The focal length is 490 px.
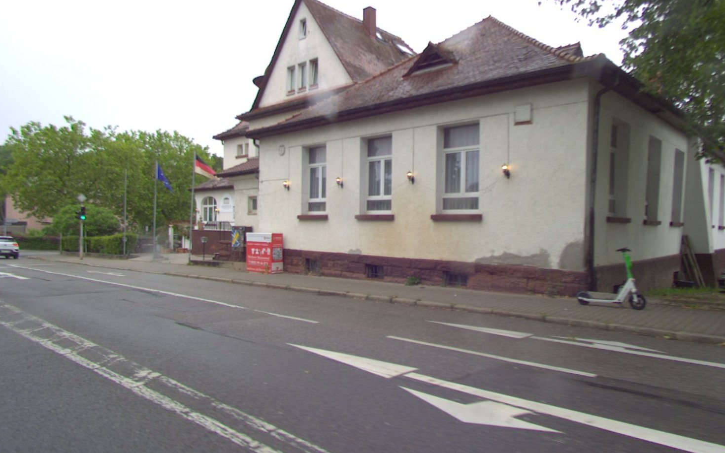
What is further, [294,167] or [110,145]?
[110,145]

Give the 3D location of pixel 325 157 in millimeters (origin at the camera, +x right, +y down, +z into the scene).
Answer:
(-1296, -2383, 17588)

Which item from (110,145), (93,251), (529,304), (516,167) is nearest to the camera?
(529,304)

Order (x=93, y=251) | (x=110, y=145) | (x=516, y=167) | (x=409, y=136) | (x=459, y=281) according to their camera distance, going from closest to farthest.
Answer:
(x=516, y=167), (x=459, y=281), (x=409, y=136), (x=93, y=251), (x=110, y=145)

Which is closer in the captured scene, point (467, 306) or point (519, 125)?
point (467, 306)

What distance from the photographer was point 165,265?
24796 millimetres

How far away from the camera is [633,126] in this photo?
497 inches

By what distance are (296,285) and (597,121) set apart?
8976 mm

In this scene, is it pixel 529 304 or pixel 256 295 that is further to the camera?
pixel 256 295

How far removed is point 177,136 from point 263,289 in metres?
40.1

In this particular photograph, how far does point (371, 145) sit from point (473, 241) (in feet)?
16.7

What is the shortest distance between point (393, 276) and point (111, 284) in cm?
833

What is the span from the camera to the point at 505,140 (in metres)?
12.0

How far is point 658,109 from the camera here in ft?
44.5

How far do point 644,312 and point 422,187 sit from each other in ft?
22.1

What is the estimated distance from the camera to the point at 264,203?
19.5 meters

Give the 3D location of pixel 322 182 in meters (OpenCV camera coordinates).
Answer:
(-1.38, -1.50, 17.42)

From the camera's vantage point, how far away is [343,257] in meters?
16.1

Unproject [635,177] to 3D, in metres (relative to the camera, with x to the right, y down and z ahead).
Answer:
(7.36, -1.27, 12.89)

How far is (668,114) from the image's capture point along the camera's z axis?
1480cm

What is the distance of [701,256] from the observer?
1661 cm

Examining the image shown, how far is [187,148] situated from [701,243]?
151 feet

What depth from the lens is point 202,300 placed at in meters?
11.1
